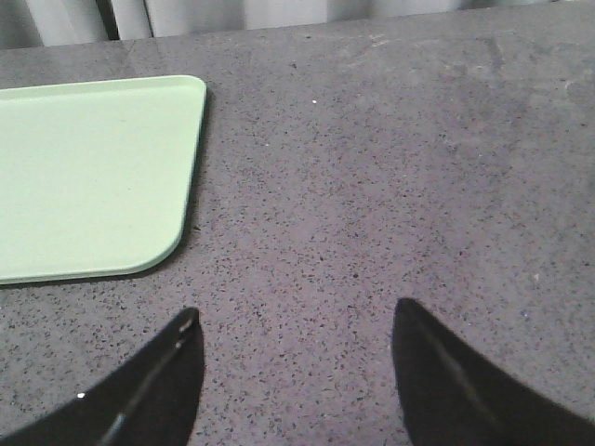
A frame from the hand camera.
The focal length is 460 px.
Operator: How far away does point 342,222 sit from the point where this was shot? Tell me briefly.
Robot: Point 342,222 sits 0.337 metres from the camera.
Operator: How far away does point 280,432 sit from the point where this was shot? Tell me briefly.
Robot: Point 280,432 sits 0.233 metres from the camera.
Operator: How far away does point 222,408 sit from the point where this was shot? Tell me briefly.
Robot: Point 222,408 sits 0.244 metres from the camera.
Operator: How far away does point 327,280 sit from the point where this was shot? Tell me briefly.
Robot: Point 327,280 sits 0.299 metres from the camera.
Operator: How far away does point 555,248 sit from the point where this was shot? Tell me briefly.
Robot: Point 555,248 sits 0.306 metres from the camera.
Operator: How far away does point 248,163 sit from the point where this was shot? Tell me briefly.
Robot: Point 248,163 sits 0.395 metres from the camera.
